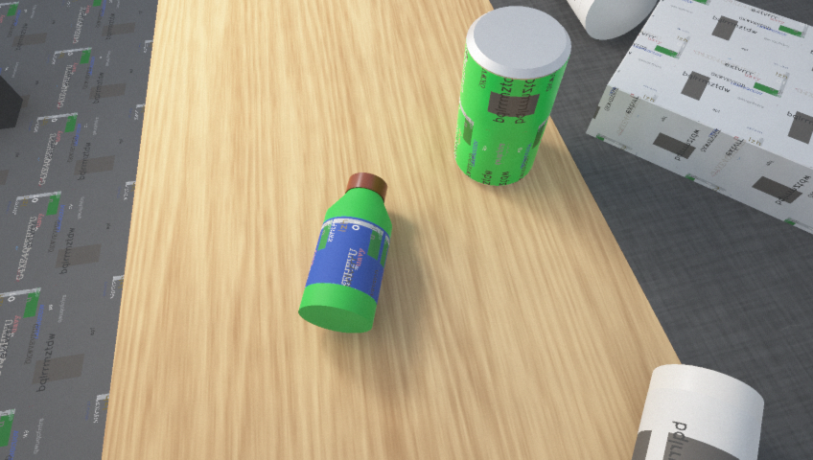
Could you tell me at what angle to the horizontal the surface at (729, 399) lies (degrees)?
1 deg
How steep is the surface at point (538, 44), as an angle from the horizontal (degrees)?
0 deg
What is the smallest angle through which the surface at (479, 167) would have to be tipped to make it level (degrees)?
90 deg
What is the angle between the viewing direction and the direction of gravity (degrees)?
30 deg
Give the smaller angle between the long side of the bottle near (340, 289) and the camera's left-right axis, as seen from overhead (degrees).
81 deg
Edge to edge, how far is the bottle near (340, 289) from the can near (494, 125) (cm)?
6.5 cm
